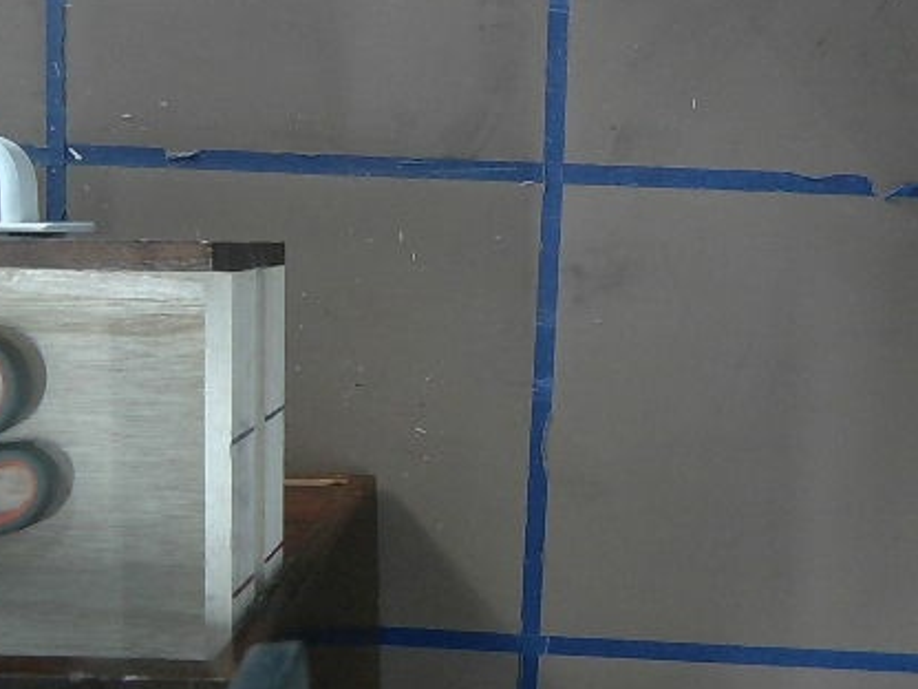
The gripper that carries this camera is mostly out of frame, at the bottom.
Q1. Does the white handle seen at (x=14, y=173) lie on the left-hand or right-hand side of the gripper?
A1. left

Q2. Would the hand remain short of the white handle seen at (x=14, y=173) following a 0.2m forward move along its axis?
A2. yes

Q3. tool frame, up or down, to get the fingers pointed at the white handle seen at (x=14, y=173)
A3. up

